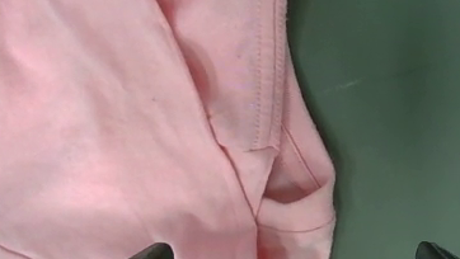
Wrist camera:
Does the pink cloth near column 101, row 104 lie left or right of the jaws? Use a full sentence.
The side of the gripper that the pink cloth near column 101, row 104 is on is the left.
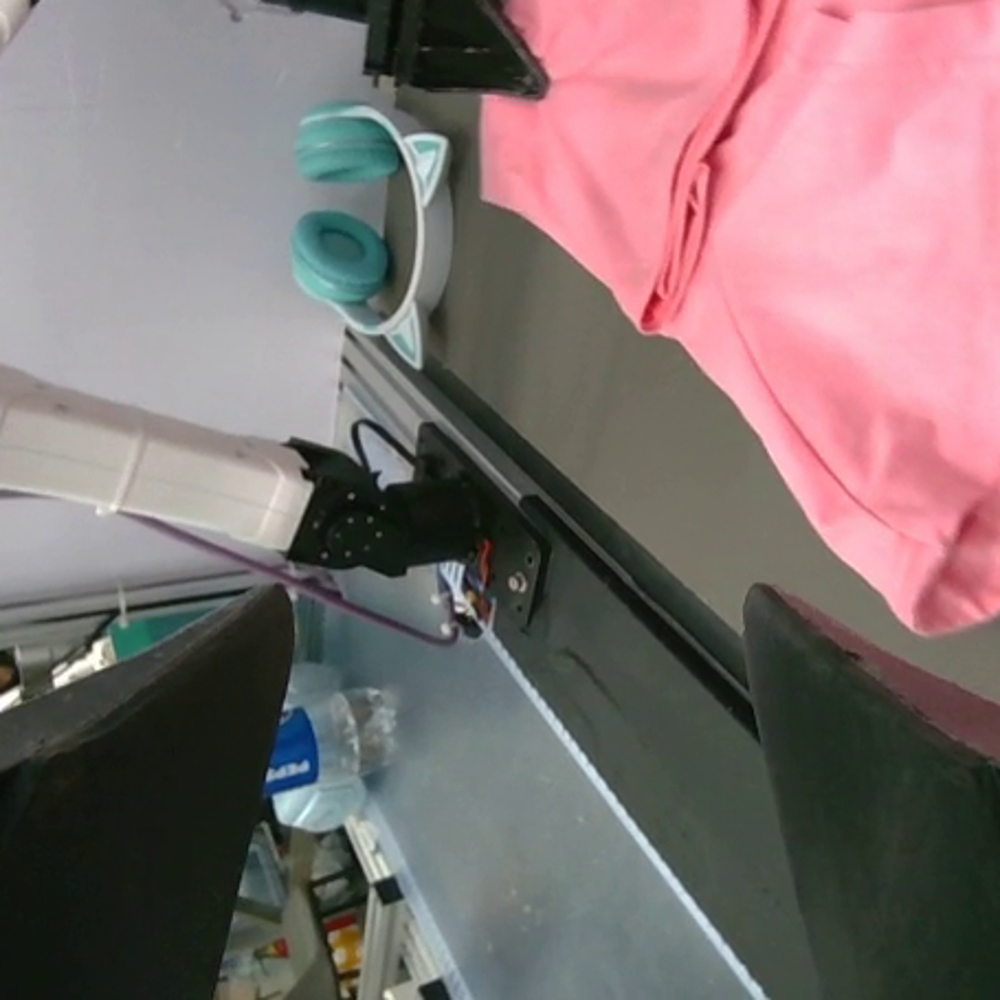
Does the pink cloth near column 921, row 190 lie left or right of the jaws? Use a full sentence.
The side of the gripper that the pink cloth near column 921, row 190 is on is the right.
